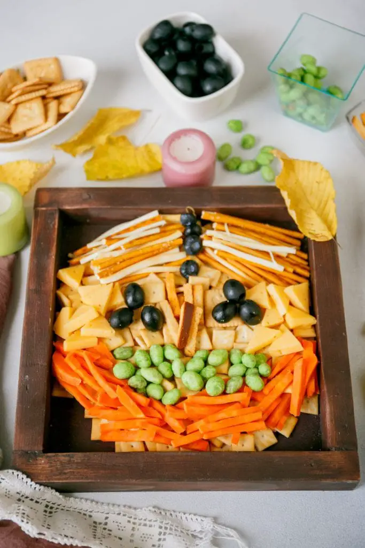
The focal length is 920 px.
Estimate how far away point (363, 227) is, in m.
0.982
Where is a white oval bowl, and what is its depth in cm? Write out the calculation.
Location: (174, 93)
Edge pixels: (144, 29), (226, 107)
Apparent size = sqrt((226 - 144)^2 + (107 - 29)^2) = 113 px
Physical size: about 12.2 cm
Depth = focal length * physical size / apparent size = 920 * 12.2 / 113 = 99.3 cm
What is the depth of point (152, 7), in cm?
110.0
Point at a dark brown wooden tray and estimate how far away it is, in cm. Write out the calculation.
Location: (65, 421)
Edge pixels: (29, 284), (358, 463)
Apparent size = sqrt((358 - 29)^2 + (463 - 284)^2) = 375 px
Physical size: about 35.4 cm
Depth = focal length * physical size / apparent size = 920 * 35.4 / 375 = 86.8 cm
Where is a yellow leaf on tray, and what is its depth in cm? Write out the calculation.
Location: (308, 196)
Edge pixels: (279, 151), (328, 238)
Apparent size = sqrt((328 - 279)^2 + (238 - 151)^2) = 100 px
Physical size: about 10.4 cm
Depth = focal length * physical size / apparent size = 920 * 10.4 / 100 = 95.7 cm
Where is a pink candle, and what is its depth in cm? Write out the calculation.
Location: (188, 159)
Edge pixels: (186, 185), (190, 129)
Apparent size = sqrt((190 - 186)^2 + (185 - 129)^2) = 56 px
Physical size: about 5.9 cm
Depth = focal length * physical size / apparent size = 920 * 5.9 / 56 = 96.9 cm
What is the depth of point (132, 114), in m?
1.028
